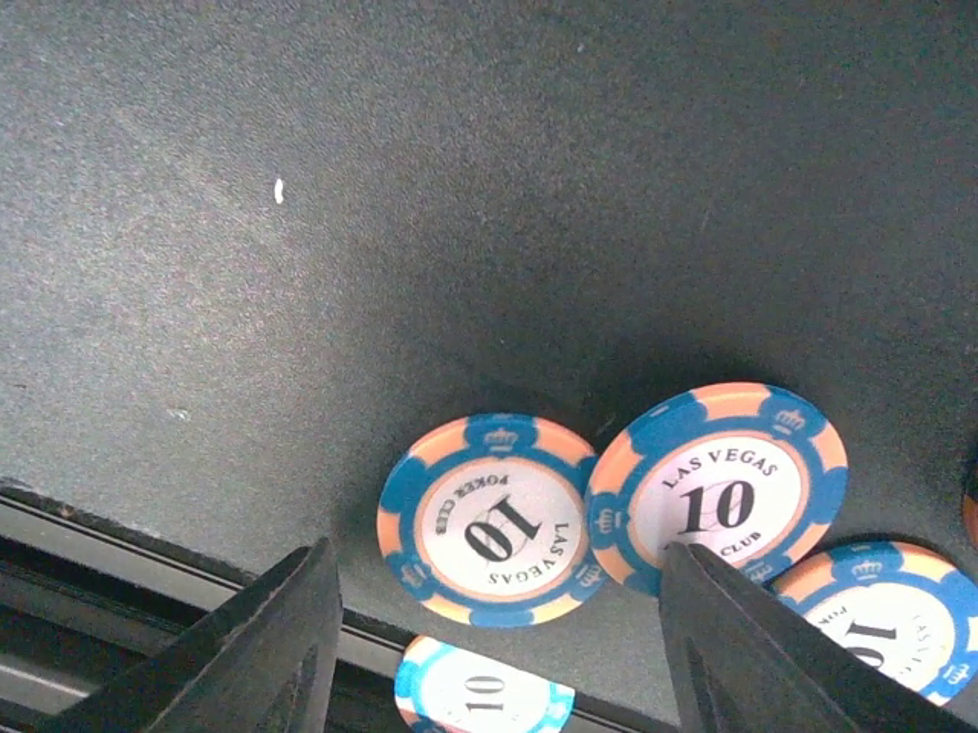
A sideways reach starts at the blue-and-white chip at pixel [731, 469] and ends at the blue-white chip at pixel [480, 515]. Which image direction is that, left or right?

Left

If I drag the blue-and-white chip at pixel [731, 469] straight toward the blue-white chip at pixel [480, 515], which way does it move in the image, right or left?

Left

